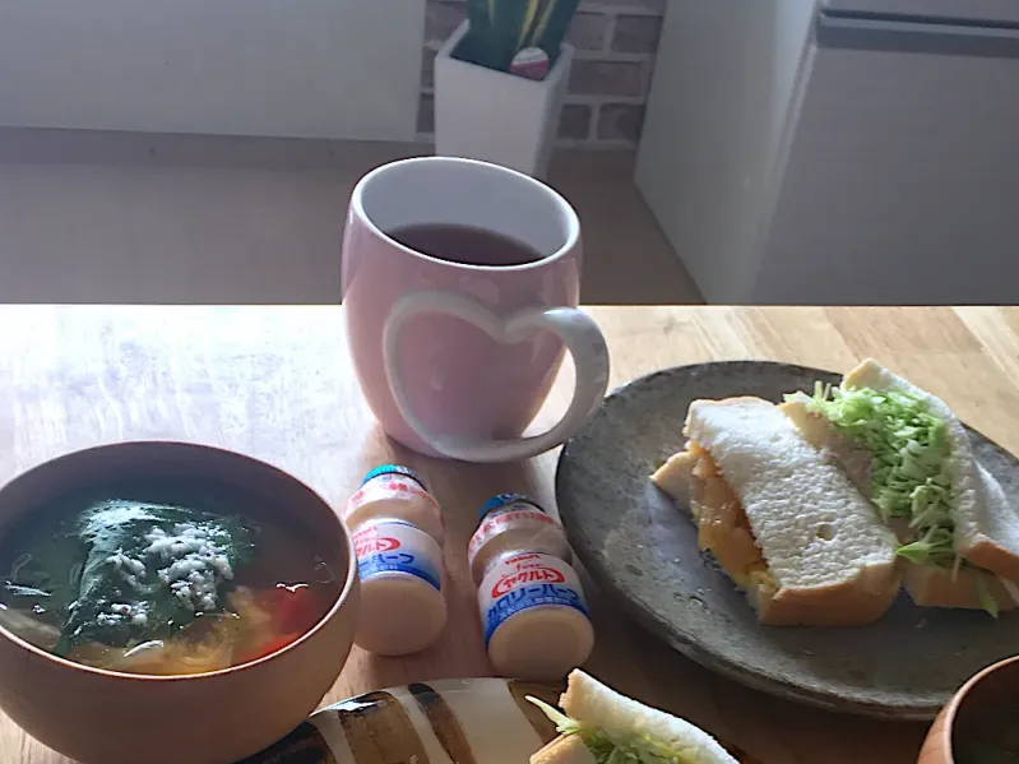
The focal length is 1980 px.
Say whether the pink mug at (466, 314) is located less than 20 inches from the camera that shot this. no
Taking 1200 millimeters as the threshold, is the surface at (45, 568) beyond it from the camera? no
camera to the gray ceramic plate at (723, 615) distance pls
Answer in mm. 732 millimeters
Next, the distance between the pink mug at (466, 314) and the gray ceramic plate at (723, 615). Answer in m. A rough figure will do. 0.15 meters
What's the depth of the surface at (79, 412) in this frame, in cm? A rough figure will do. 78 centimeters
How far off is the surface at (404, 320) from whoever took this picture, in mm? 739 millimeters
